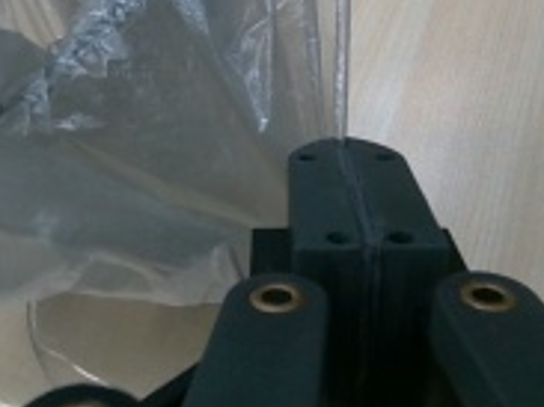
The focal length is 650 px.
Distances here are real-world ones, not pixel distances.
Measured point to point, the spot at (x=393, y=245) and the spot at (x=515, y=298) are 1.6 centimetres apart.
Measured point to point, the spot at (x=387, y=277) and the spot at (x=393, y=191) are 1.9 centimetres apart.
Measured point to point, the spot at (x=364, y=31) and the spot at (x=301, y=390) are 25.6 centimetres apart.
The distance between the lens and the spot at (x=393, y=191) is 9.5 centimetres.
Comparing how far the spot at (x=393, y=245) and the spot at (x=364, y=126) are from the camera, the farther is the spot at (x=364, y=126).
From the camera's viewpoint, the farther of the spot at (x=387, y=277) and the spot at (x=364, y=31) is the spot at (x=364, y=31).
The z-distance from the camera to the spot at (x=515, y=298) is 7.2 centimetres.
The spot at (x=301, y=390) lies at roughly 5.8 centimetres from the camera.
